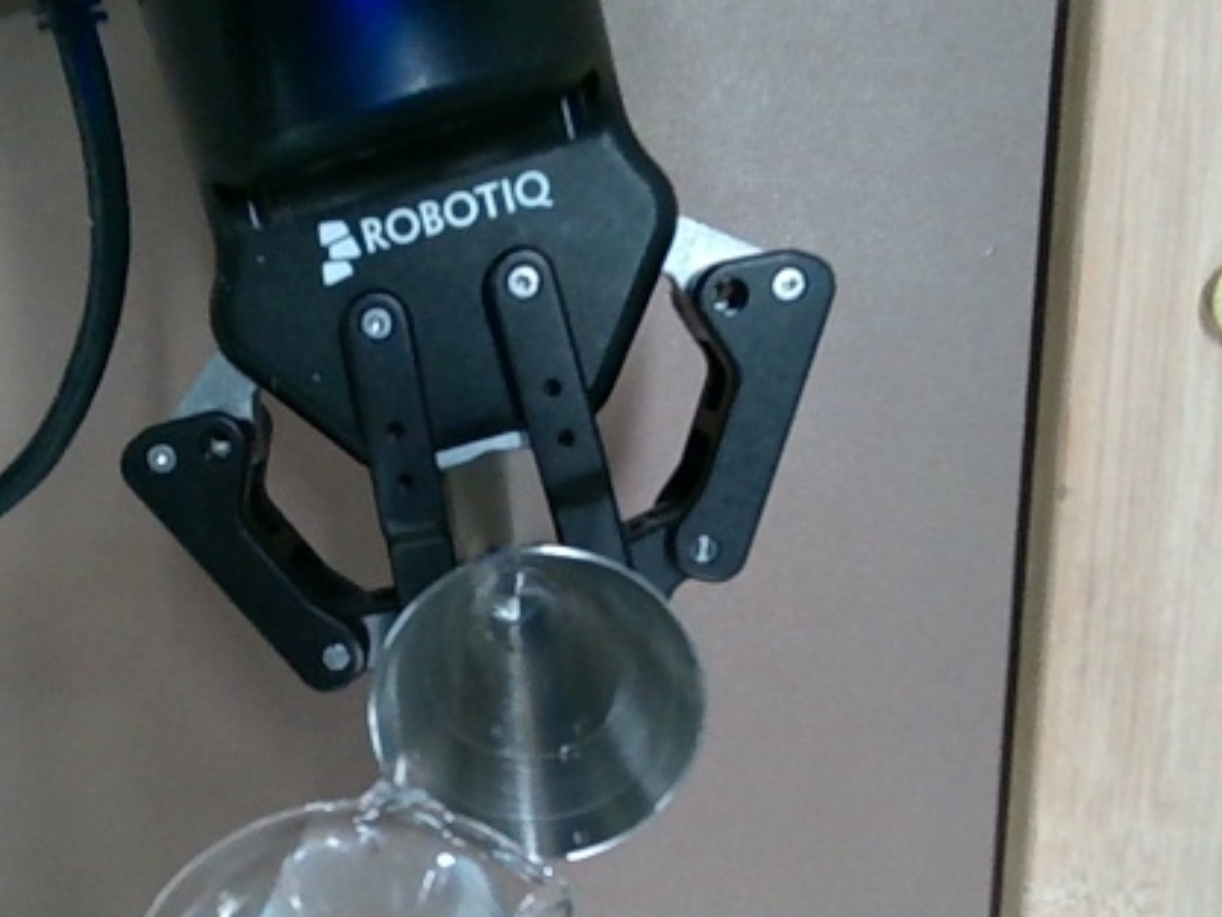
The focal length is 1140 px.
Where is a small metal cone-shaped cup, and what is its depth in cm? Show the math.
Location: (541, 698)
Endpoints: (397, 618), (687, 766)
Apparent size = √((687 - 397)² + (766 - 618)²) = 326 px
Actual size ≈ 4.7 cm
Depth = focal length × actual size / apparent size = 1140 × 4.7 / 326 = 16.4 cm
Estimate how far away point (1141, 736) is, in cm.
29.5
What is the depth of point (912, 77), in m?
0.283
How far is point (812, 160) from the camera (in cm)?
28.8
